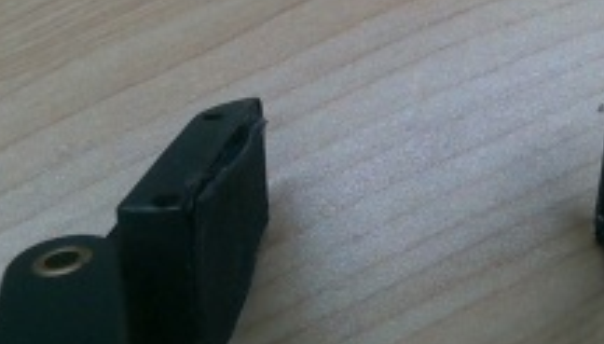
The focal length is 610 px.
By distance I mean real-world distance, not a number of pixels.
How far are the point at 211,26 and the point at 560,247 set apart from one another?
0.082 m

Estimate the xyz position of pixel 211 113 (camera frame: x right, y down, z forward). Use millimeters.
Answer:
(-13, -9, 89)

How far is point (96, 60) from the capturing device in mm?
129

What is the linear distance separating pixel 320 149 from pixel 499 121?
35 mm

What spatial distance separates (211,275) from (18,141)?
0.224 feet

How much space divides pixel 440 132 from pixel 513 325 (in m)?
0.037

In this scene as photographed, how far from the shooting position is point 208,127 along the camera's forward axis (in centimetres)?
8.5

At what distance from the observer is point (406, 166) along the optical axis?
0.111 meters

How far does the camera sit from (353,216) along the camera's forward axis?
0.357ft

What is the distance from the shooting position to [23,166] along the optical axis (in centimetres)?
12.0

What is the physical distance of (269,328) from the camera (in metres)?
0.102

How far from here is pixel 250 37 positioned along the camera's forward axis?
0.419 ft

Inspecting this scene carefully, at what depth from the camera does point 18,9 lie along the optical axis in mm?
137

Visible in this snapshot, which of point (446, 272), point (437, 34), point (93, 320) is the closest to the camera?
point (93, 320)

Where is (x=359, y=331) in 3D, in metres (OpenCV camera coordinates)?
(0.010, 0.026, 0.101)

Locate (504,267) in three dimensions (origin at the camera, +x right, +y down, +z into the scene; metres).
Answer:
(0.035, 0.016, 0.102)

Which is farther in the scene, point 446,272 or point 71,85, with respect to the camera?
point 71,85

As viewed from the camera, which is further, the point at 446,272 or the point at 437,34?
the point at 437,34

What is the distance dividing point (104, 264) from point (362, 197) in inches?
2.11

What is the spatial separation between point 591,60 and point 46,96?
4.34 inches

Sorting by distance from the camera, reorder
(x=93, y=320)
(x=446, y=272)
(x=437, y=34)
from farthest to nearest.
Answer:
1. (x=437, y=34)
2. (x=446, y=272)
3. (x=93, y=320)

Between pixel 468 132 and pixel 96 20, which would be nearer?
pixel 468 132

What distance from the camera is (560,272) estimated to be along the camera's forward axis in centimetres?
10.0
